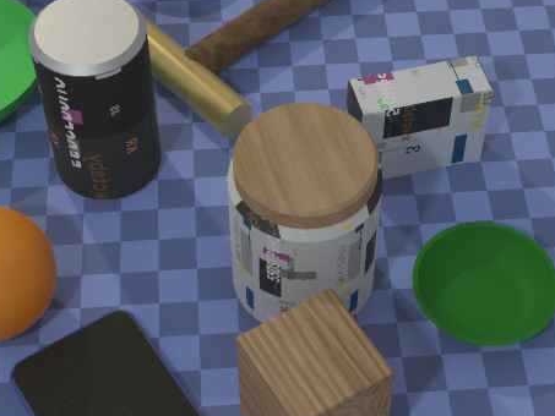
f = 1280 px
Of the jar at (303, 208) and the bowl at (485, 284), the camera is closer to the jar.
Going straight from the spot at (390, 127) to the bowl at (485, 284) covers 4.3 in.
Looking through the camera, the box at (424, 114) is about 30.0 in away.
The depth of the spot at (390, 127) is 30.0 in.
